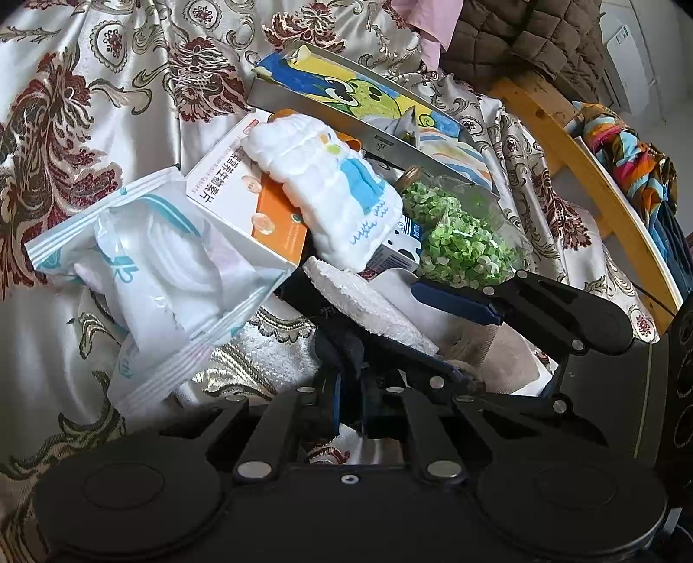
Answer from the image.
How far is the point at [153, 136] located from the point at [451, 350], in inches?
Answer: 11.0 inches
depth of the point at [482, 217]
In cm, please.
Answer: 33.2 centimeters
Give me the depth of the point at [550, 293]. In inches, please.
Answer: 6.3 inches
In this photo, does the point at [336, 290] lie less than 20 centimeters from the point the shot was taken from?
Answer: Yes
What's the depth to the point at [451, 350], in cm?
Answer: 24.4 centimeters
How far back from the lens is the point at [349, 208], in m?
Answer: 0.202 meters
